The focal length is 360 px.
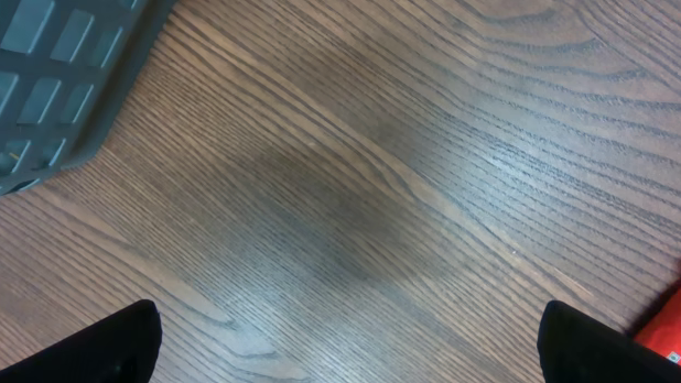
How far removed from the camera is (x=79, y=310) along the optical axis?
0.924 ft

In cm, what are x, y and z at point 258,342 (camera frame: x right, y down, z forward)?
(-6.0, 11.1, 26.1)

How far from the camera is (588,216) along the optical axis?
21.8 cm

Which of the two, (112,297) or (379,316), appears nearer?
(379,316)

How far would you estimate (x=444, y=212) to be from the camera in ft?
0.76

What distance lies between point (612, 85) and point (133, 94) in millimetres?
311

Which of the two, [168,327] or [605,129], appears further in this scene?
[168,327]

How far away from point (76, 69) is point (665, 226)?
347mm

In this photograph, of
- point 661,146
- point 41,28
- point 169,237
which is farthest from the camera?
point 169,237

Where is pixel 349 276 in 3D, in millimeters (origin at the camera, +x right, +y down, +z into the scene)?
(6, 59, 245)

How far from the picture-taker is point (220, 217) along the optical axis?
254mm

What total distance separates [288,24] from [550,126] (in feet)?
0.58

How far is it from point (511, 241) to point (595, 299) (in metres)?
0.07

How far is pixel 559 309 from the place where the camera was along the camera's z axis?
0.09 meters

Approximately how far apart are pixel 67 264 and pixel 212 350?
0.434 ft

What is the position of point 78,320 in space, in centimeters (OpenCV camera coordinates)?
(-20.8, 10.3, 28.3)

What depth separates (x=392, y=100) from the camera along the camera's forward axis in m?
0.23

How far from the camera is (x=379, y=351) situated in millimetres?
248

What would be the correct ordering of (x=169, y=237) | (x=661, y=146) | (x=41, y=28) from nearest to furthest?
1. (x=41, y=28)
2. (x=661, y=146)
3. (x=169, y=237)

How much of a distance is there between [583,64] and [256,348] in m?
0.29

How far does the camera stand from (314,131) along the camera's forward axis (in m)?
0.24

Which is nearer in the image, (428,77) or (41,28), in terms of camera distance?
(41,28)

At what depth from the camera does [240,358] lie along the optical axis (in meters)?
0.27
